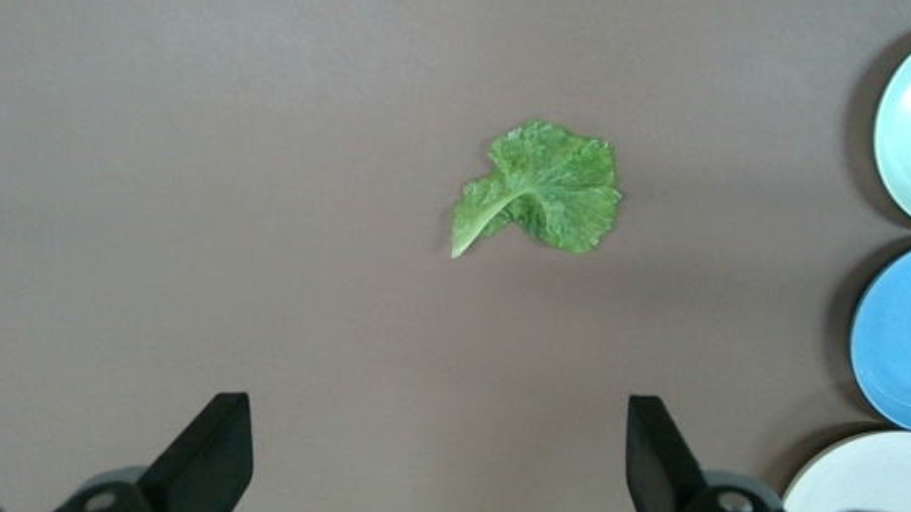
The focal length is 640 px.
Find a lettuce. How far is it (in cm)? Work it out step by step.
Location: (552, 182)
Edges: (463, 189), (617, 183)
Size in the image = √((617 − 463)² + (189 − 183)²) = 154 px
Real size ≈ 14.3 cm
Depth = focal length × real size ÷ size in the image = 640 × 14.3 ÷ 154 = 59.4 cm
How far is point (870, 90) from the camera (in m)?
0.592
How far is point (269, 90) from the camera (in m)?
0.596
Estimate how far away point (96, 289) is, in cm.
62.6
